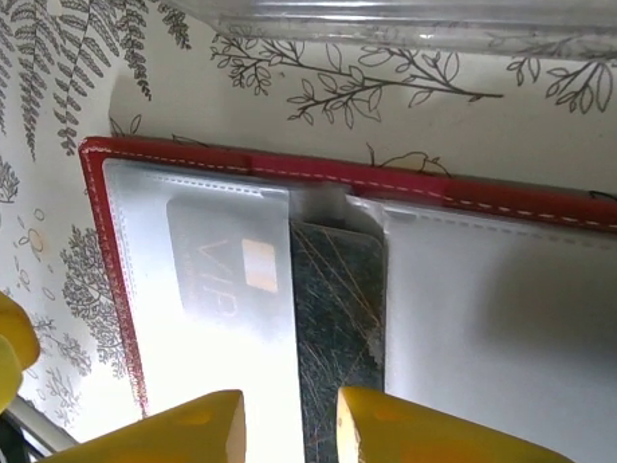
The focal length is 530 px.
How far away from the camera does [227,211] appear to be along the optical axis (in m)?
0.115

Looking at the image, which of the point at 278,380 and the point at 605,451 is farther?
the point at 278,380

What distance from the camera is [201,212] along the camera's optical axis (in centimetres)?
11.9

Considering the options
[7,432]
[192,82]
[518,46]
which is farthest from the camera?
[7,432]

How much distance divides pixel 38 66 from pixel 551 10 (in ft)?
0.452

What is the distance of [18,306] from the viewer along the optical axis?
0.130 metres

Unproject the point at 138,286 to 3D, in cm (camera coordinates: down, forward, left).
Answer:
(1.5, 14.6, 4.8)

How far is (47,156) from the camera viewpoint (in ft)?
0.533

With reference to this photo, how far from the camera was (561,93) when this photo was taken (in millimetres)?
76

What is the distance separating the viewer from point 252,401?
136 mm

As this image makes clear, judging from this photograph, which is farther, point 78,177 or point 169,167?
point 78,177

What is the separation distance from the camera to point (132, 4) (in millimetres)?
118

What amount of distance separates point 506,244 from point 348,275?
3.0 centimetres

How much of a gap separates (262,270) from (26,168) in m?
0.109

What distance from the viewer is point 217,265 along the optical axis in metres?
0.123

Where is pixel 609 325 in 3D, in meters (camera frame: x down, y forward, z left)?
(0.014, 0.083, -0.047)

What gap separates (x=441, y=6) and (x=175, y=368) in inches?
4.68

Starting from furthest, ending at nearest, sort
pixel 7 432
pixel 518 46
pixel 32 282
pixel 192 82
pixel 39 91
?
1. pixel 7 432
2. pixel 32 282
3. pixel 39 91
4. pixel 192 82
5. pixel 518 46

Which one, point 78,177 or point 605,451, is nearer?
point 605,451

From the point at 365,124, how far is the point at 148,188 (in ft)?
0.198

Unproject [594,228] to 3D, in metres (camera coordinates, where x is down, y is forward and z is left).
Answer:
(0.000, 0.080, -0.043)

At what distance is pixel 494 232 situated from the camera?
0.087 metres
